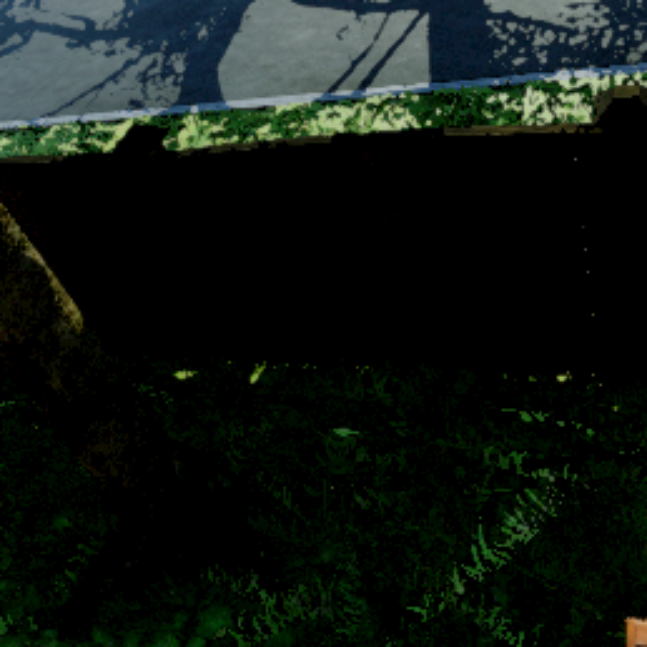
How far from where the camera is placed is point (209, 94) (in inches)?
474

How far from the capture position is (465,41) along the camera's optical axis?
429 inches

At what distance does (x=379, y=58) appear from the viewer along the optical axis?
1124cm

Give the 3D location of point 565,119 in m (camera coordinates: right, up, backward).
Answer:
(2.76, 2.37, -8.84)

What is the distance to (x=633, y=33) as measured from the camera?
981 centimetres

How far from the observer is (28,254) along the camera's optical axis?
4689 mm

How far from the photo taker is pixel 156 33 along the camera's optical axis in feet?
46.7

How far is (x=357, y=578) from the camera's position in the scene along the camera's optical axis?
5822 mm

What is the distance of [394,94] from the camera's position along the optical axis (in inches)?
410

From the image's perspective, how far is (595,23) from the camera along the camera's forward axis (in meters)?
10.2
